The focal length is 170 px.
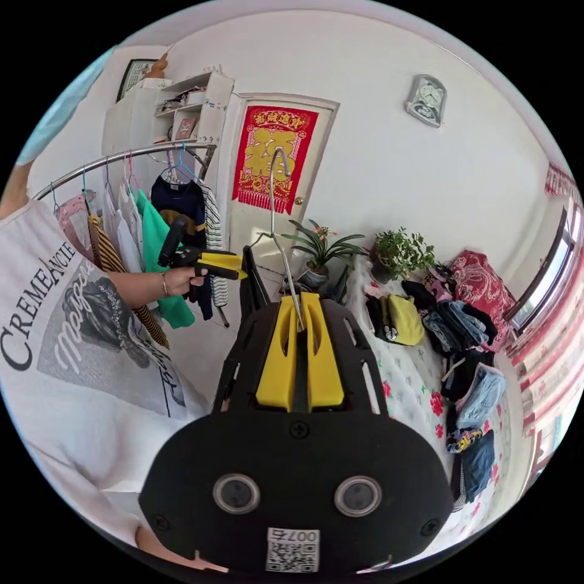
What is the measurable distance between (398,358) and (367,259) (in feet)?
2.405

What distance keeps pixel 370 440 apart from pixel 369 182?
4.557ft

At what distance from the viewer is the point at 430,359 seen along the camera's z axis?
79.9 cm

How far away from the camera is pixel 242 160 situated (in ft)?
3.416

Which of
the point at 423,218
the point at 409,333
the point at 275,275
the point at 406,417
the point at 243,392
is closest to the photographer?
the point at 243,392

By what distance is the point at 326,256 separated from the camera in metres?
1.261

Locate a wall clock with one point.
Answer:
(426, 100)

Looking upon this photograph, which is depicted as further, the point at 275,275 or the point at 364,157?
the point at 275,275

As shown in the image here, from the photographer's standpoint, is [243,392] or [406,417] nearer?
[243,392]

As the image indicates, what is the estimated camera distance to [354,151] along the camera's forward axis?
861 mm

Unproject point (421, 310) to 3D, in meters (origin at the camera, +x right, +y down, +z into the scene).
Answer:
(0.922, 0.091, 1.019)

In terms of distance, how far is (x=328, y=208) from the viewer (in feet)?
3.878

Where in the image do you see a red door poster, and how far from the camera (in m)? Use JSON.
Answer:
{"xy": [267, 155], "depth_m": 1.008}

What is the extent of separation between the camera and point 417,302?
1.081 metres

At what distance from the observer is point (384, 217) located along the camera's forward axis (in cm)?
113.0

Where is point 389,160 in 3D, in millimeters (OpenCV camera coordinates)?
(669, -949, 842)

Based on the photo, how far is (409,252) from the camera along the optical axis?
930 mm

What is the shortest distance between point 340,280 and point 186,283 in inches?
50.22

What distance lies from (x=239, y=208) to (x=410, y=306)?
1516mm

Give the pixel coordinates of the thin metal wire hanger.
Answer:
(272, 220)

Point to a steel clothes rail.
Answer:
(120, 157)
